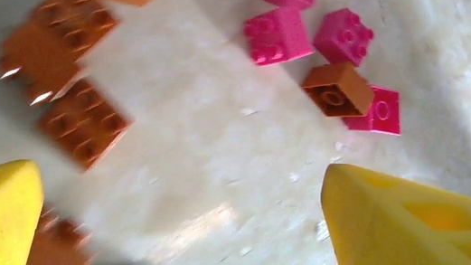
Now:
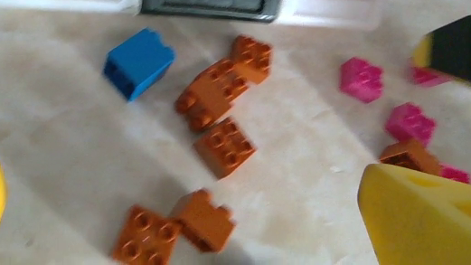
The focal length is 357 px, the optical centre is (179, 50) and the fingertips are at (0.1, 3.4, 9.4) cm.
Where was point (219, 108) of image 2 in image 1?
[60, 75]
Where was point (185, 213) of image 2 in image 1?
out of view
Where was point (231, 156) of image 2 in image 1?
[87, 146]
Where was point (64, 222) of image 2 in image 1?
out of view
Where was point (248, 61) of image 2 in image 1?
out of view
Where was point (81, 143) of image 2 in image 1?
out of view
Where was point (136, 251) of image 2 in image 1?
out of view
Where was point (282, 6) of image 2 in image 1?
out of view
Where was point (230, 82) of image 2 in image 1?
[83, 21]
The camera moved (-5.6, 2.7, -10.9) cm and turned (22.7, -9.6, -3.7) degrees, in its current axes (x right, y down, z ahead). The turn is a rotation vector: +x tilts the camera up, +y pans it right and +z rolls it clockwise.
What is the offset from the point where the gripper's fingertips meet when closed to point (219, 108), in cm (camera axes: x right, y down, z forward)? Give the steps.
Match in image 1: (60, 75)
Lens distortion: small
Without the rotation = (60, 75) rotated by (-22.7, 9.6, 3.7) degrees = (109, 218)
Shift in x = 109 − 219 = -110 px
Pixels from centre = 109 − 179 = -70 px
Depth = (focal length × move right − pixels from centre × move ahead) / shift = (357 × (-5.6) − (-70) × (-10.9)) / (-110) = (-1999.2 − 763) / (-110) = -2762.2 / (-110) = 25.1 cm
Right of the camera = (x − centre x) × depth / focal length = (219 − 179) × 25.1 / 357 = 2.8 cm
Down from the camera = (y − centre y) × depth / focal length = (108 − 50) × 25.1 / 357 = 4.1 cm
Offset = (right, down, depth) − fingertips = (2.8, 4.1, 25.1) − (0.1, 3.4, 9.4) = (2.7, 0.7, 15.7) cm
If I closed now, would that point be between the fingertips? no
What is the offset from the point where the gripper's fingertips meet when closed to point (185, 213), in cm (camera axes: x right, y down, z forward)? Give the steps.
Match in image 1: out of view, so can't triangulate
Estimated depth ≈ 20.7 cm
Right of the camera = (x − centre x) × depth / focal length = (185 − 179) × 20.7 / 357 = 0.3 cm
Down from the camera = (y − centre y) × depth / focal length = (213 − 50) × 20.7 / 357 = 9.5 cm
Offset = (right, down, depth) − fingertips = (0.3, 9.5, 20.7) − (0.1, 3.4, 9.4) = (0.2, 6.1, 11.3) cm
If I closed now, would that point be between the fingertips? no
